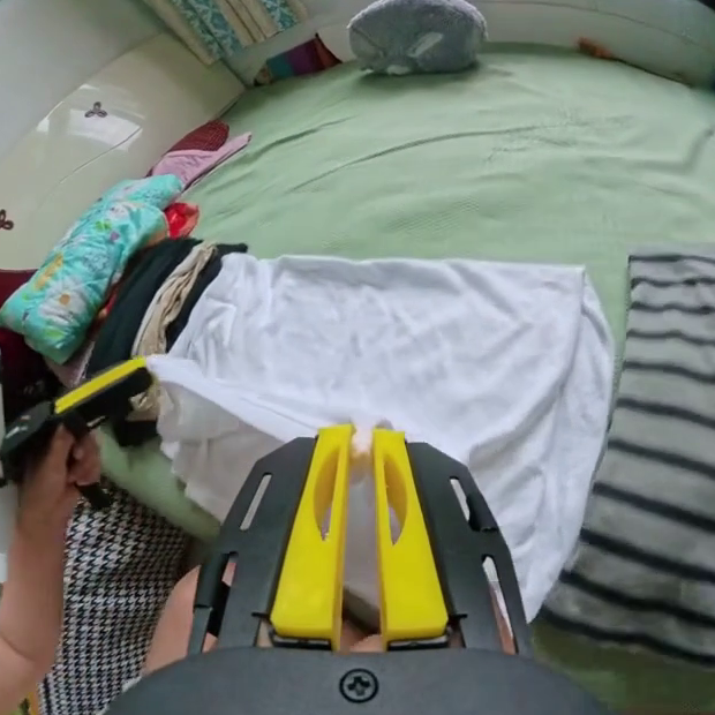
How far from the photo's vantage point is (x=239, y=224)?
2.110 feet

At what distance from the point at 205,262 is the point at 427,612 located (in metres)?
0.604

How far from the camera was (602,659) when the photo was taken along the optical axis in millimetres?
141

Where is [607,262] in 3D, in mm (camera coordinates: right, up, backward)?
(283, 129, -307)

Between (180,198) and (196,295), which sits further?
(180,198)

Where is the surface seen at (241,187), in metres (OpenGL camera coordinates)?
(-0.285, 0.437, -0.747)

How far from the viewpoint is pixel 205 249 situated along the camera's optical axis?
21.58 inches

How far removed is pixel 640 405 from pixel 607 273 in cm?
18.3

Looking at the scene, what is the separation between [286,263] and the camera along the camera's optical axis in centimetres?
49.0

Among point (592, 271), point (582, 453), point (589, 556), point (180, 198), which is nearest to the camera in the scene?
point (589, 556)

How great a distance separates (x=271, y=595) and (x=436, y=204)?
0.496 m

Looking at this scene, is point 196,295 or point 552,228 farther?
point 196,295

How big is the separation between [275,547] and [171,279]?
1.824 feet

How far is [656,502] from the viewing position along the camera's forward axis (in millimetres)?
147

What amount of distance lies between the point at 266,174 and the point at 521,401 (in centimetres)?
75.4

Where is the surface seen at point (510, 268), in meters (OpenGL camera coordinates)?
(0.175, 0.112, -0.353)

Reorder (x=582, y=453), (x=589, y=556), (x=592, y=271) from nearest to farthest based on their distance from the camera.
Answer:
(x=589, y=556) → (x=582, y=453) → (x=592, y=271)

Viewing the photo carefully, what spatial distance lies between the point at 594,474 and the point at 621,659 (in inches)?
7.23

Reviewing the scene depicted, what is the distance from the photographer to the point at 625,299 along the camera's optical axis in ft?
0.912

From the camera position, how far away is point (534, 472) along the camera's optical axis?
24.2 cm

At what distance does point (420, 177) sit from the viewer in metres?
0.495

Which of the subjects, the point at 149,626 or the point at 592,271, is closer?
the point at 592,271

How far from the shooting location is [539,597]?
0.184 m
